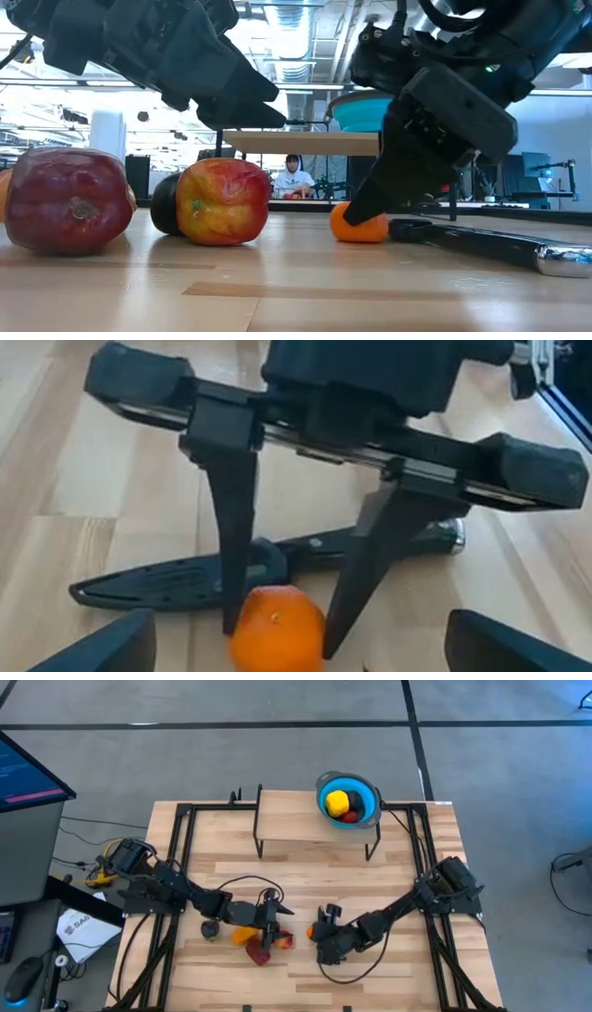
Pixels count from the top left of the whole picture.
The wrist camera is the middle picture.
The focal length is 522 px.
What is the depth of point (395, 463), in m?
0.192
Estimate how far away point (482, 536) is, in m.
0.293
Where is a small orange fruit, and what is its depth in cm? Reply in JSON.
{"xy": [277, 642], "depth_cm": 19.9}
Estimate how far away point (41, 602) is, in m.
0.239
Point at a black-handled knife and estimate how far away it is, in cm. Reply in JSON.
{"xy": [167, 579], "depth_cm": 23.8}
